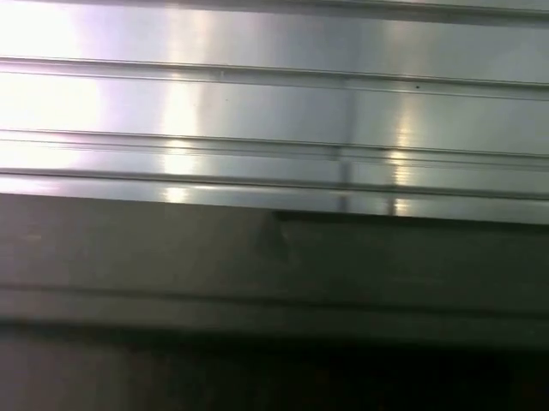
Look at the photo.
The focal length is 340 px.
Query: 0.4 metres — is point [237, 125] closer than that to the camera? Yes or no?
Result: Yes
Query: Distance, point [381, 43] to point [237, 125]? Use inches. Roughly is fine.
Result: Approx. 4 inches
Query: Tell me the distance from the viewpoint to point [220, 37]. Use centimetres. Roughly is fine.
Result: Approx. 18 centimetres
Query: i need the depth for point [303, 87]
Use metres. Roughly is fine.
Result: Approx. 0.19 metres
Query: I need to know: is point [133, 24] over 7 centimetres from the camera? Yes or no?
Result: Yes
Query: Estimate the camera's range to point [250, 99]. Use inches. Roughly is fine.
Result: Approx. 7 inches
